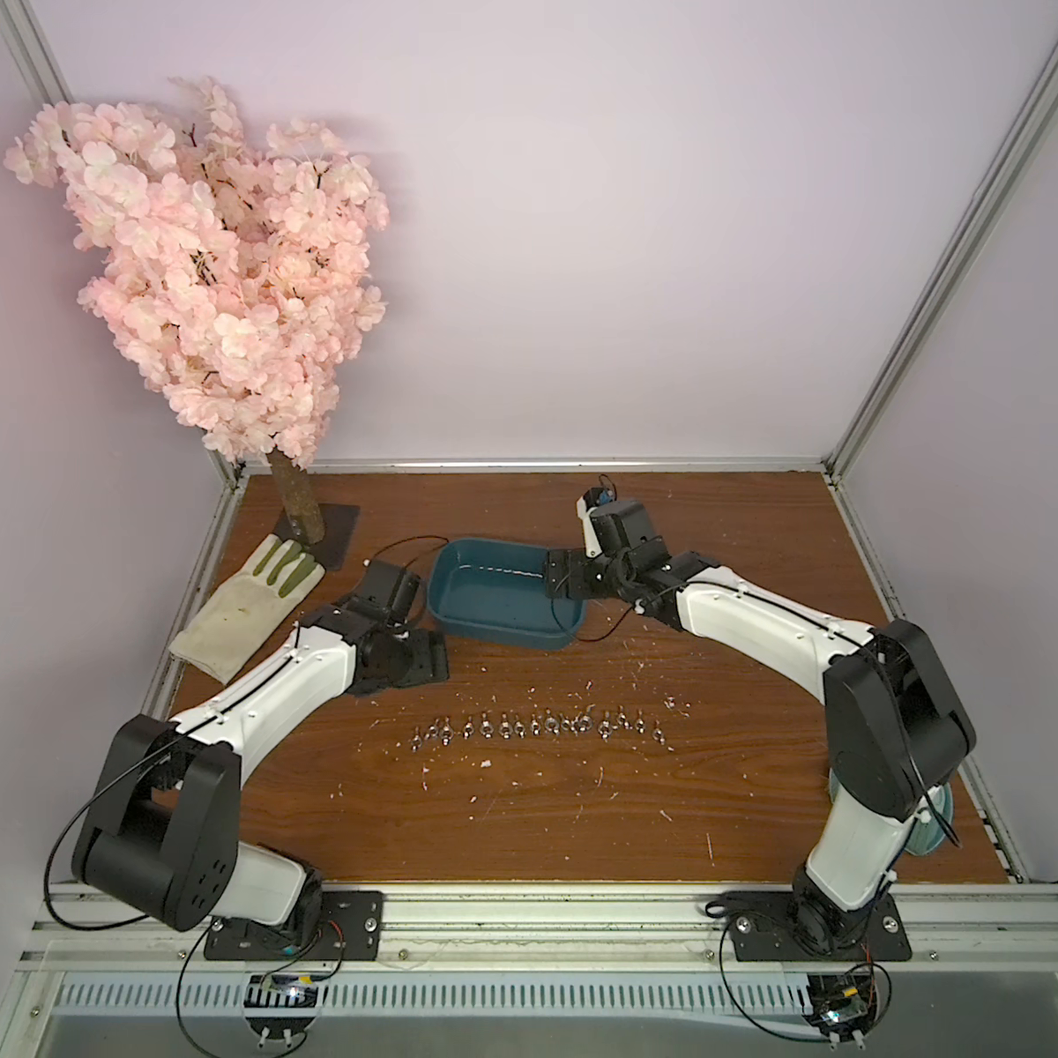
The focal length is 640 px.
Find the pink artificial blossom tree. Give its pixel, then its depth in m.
(241, 282), 0.730 m
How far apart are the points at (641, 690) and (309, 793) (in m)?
0.486
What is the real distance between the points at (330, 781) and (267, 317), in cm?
59.8
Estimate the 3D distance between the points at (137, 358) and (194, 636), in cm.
47.0
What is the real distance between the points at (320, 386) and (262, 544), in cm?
43.7
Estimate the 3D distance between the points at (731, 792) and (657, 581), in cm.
38.0
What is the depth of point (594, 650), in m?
0.987
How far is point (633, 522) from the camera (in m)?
0.712
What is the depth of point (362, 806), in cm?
84.2
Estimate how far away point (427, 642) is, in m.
0.810
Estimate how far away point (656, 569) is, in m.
0.689
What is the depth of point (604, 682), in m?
0.949
